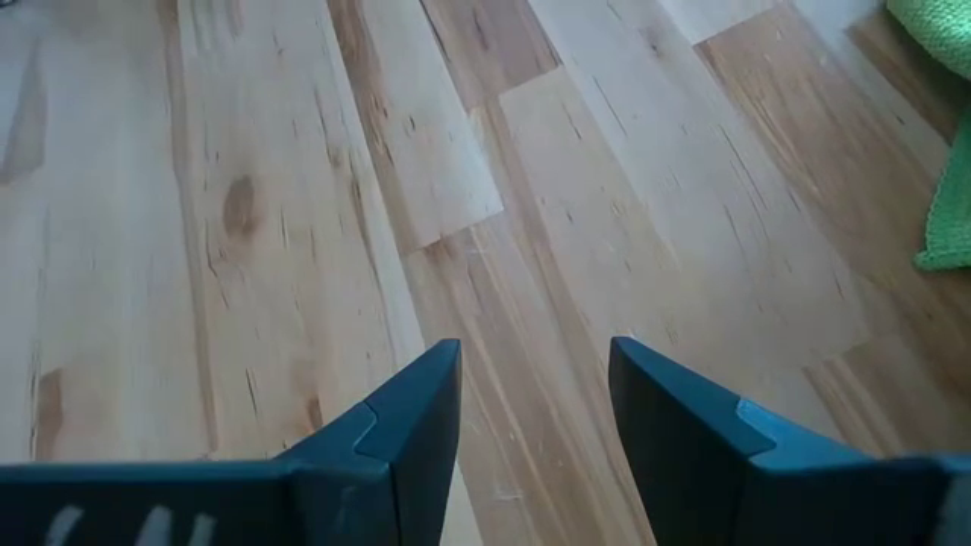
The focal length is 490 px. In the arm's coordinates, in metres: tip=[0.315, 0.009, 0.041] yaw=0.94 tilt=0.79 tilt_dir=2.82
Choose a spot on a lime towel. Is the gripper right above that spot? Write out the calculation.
Lime towel: pixel (935, 29)
Going straight down, the gripper lands at: (572, 392)
Gap right in the image ≈ 0.117 m
Gap up in the image ≈ 0.101 m
Image right, in the arm's axes = (cos(yaw), sin(yaw)) = (cos(0.94), sin(0.94)) = (0.590, 0.808)
Image up, in the arm's axes = (-sin(yaw), cos(yaw)) = (-0.808, 0.590)
Move = gap right * image right + gap up * image up = 0.117 * (0.590, 0.808) + 0.101 * (-0.808, 0.590) = (-0.013, 0.154) m
New position = tip + move = (0.315, 0.009) + (-0.013, 0.154) = (0.302, 0.163) m
Distance to move = sqrt((-0.013)^2 + 0.154^2) = 0.155 m
Lined up (within 0.02 m)? 0.155 >= 0.02, so no
